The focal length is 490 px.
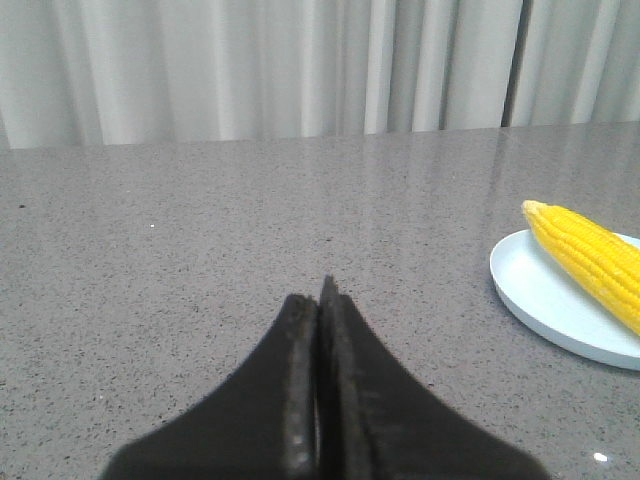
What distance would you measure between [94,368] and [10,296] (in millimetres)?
134

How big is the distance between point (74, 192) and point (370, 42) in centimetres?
47.6

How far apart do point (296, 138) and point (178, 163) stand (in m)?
0.202

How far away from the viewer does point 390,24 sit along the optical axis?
75.1cm

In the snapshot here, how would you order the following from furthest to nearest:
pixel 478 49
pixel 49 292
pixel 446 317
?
pixel 478 49 → pixel 49 292 → pixel 446 317

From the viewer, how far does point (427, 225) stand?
529 mm

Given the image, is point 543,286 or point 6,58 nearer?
point 543,286

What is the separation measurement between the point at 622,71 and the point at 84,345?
3.016ft

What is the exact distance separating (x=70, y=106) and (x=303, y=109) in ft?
1.152

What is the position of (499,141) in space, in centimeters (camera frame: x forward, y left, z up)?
(77.8, -28.2, 12.1)

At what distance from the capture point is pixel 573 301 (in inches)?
15.98

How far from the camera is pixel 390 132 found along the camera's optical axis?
2.743 ft

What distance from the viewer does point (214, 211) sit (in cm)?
55.8

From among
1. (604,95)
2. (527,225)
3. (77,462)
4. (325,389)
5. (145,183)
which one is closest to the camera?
(325,389)

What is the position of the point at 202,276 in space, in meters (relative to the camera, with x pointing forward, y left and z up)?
(0.442, 0.107, -0.053)

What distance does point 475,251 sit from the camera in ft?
1.579

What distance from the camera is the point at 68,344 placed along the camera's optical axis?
364 millimetres

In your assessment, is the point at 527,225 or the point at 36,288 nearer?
the point at 36,288

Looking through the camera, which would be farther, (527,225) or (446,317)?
(527,225)

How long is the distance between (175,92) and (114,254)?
359 millimetres

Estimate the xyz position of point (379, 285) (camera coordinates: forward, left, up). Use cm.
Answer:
(43.0, -5.1, -5.9)

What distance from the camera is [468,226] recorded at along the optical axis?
20.76 inches

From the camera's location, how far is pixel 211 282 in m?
0.435
